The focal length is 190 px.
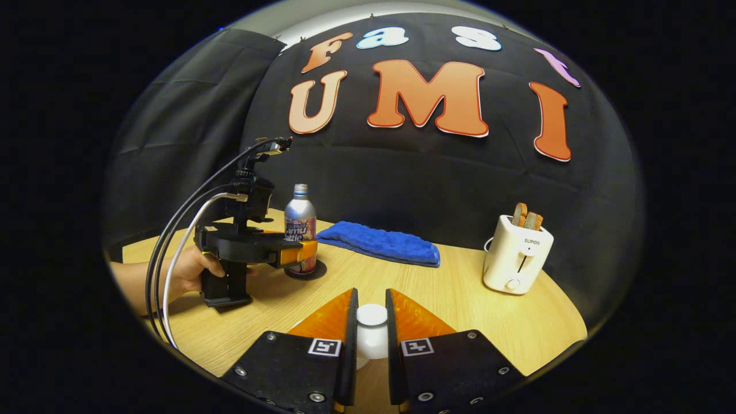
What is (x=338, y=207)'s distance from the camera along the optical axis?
2.257 feet

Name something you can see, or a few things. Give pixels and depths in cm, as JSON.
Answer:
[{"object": "white toaster", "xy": [517, 262], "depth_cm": 26.9}, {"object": "teacup lid", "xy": [372, 316], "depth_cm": 11.0}, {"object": "wooden table", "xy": [460, 299], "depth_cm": 29.9}, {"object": "bottle", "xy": [300, 221], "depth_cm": 29.9}, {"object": "coaster", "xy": [320, 271], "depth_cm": 37.8}, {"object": "folded blue cloth", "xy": [382, 244], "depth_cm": 50.5}]

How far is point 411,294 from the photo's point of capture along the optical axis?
32.2 centimetres

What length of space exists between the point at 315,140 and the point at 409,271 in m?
0.616

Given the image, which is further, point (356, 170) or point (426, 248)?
point (356, 170)

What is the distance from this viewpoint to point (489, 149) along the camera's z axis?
0.407 m

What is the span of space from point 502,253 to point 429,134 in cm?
40.8

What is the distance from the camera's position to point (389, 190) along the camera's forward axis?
23.14 inches

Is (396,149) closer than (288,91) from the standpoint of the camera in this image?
Yes

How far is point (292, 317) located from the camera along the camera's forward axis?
0.744ft

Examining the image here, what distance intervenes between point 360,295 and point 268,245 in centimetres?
20.0

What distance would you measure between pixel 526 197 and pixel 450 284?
366mm

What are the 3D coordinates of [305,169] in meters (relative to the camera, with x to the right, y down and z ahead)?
(-0.261, -0.196, 0.702)

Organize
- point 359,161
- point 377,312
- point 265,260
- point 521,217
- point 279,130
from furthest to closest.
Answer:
1. point 279,130
2. point 359,161
3. point 521,217
4. point 265,260
5. point 377,312

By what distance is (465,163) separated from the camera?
457 millimetres

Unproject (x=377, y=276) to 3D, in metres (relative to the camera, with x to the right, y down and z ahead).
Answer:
(0.018, 0.164, 0.383)

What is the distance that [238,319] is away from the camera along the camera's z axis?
18.3cm

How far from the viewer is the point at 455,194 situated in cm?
50.0
